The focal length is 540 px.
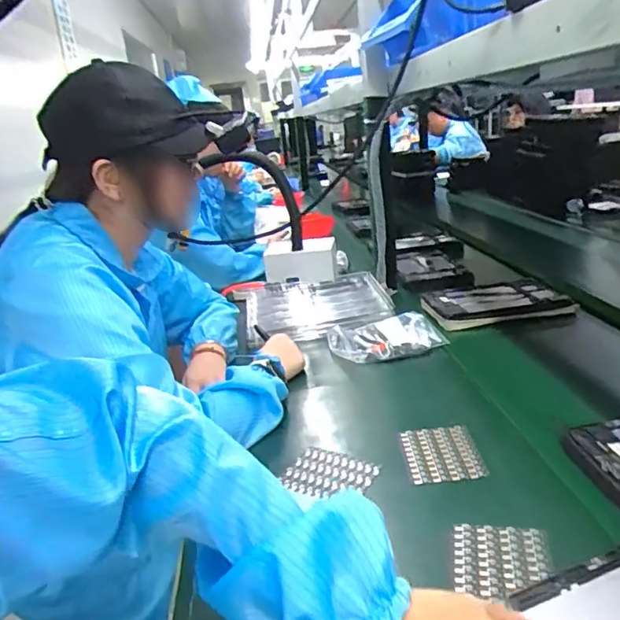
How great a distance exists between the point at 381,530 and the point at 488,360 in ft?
1.763

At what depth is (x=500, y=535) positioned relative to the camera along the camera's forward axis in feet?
1.595

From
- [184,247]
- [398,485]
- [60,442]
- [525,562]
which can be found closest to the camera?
[60,442]

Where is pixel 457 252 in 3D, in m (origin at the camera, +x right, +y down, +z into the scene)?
(0.401, -0.157, 1.469)

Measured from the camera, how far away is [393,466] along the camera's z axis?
0.605 metres

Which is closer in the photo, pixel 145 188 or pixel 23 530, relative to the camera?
pixel 23 530

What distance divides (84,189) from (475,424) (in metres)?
0.638

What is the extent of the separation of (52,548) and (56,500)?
0.026 meters

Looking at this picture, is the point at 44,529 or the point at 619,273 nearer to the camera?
the point at 44,529

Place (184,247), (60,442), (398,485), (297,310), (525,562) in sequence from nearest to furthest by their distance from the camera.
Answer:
(60,442)
(525,562)
(398,485)
(297,310)
(184,247)

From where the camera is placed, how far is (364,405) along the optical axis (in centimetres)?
73.1

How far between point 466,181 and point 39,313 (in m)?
2.097

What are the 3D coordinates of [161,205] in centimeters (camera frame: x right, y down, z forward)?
(-22.1, -15.5, 80.4)

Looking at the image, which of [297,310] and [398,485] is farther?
[297,310]

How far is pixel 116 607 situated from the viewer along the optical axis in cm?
74.2

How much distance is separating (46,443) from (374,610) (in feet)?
0.691

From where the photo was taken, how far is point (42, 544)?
28.6cm

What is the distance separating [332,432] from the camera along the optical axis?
68.3 centimetres

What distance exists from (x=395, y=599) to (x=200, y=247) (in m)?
1.061

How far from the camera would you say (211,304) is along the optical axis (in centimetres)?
101.7

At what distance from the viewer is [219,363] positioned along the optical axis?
0.888m

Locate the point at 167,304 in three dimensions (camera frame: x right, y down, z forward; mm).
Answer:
(-266, -11, 1013)

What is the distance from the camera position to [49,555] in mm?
290
